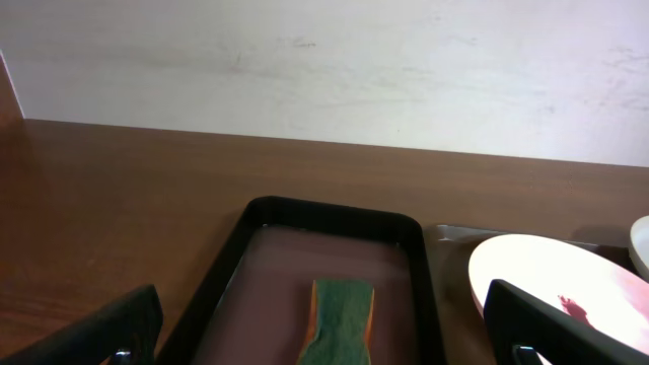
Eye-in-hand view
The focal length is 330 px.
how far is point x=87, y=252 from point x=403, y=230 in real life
Roughly 327 mm
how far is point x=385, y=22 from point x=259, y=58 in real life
Roughly 216 mm
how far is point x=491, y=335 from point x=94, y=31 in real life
Roughly 685 mm
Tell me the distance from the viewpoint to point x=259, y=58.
Roughly 555 mm
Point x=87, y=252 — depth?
Roughly 329 mm
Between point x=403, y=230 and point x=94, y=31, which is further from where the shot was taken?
Point x=94, y=31
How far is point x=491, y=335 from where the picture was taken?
Roughly 93 mm
